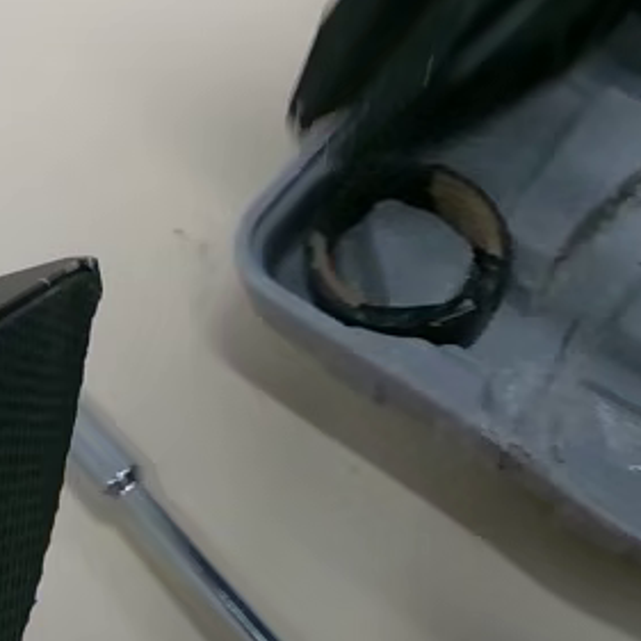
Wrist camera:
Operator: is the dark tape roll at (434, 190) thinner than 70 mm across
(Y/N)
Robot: Y.
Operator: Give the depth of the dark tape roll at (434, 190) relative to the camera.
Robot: 19.0 cm.
